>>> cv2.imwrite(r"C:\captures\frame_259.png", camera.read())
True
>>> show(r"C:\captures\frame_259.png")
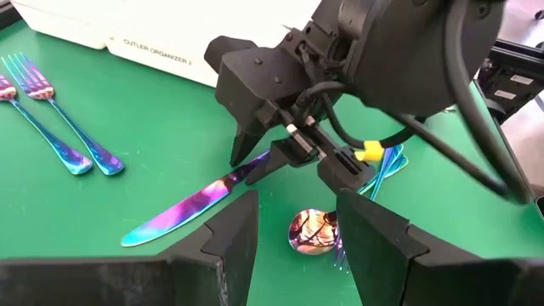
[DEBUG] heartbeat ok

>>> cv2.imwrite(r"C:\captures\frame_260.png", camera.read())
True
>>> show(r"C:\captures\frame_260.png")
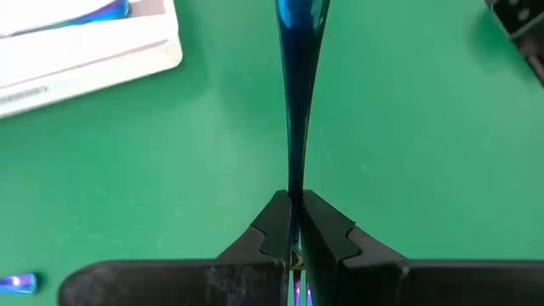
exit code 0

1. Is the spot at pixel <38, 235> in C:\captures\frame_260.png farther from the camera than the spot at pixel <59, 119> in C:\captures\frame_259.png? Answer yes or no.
No
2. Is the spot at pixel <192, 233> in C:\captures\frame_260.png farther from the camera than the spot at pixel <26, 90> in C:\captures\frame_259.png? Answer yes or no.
No
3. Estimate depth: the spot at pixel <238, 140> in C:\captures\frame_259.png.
277 mm
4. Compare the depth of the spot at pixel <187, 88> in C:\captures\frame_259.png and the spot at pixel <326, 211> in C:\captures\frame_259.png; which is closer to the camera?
The spot at pixel <326, 211> in C:\captures\frame_259.png
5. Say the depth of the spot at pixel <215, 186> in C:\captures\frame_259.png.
284 mm
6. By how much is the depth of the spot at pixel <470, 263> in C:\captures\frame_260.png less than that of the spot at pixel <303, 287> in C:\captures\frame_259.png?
203 mm
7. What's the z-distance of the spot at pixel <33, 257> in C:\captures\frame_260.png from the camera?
256 mm
